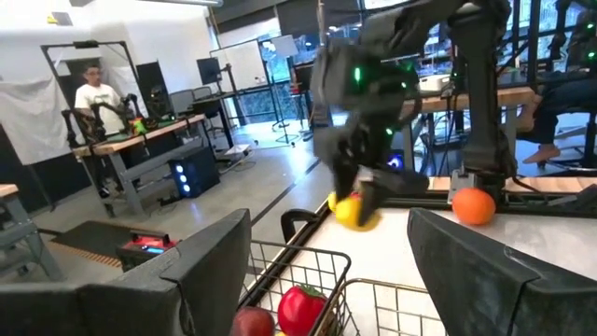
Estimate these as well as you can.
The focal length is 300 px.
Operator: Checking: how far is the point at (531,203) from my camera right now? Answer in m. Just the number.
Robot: 0.628
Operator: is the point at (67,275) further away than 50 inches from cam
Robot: Yes
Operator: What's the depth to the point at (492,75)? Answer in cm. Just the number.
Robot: 54.2
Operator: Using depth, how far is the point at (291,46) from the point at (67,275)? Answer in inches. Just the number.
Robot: 164.2
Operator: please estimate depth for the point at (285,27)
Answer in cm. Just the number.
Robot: 492.9
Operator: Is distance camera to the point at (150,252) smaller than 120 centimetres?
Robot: No
